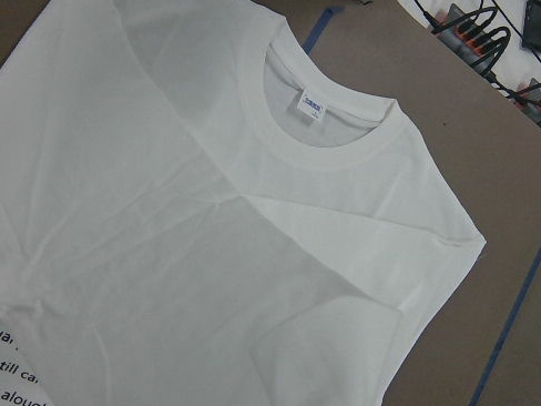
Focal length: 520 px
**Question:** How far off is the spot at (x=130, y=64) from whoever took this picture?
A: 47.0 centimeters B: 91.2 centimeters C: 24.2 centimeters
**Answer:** A

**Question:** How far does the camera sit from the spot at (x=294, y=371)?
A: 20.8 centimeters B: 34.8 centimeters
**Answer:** A

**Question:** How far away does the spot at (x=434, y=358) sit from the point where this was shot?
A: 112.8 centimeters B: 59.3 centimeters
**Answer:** B

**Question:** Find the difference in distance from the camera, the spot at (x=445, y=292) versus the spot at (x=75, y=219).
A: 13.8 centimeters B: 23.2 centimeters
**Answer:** A

